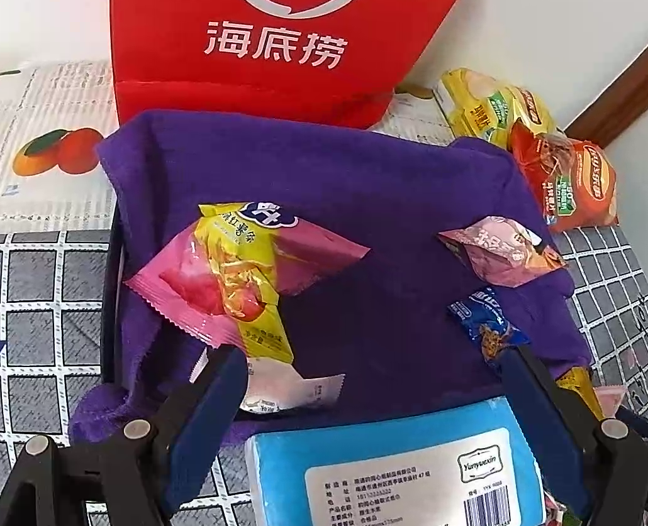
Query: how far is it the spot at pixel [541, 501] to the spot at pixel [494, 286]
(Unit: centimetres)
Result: 18.0 cm
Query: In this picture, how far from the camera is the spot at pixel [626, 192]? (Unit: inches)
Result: 20.5 in
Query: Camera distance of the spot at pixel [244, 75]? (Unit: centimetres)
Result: 24.8 cm
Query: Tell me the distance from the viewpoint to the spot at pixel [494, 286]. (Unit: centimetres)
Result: 29.9 cm
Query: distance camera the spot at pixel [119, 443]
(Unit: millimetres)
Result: 68 mm
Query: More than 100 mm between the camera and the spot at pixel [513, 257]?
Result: Yes
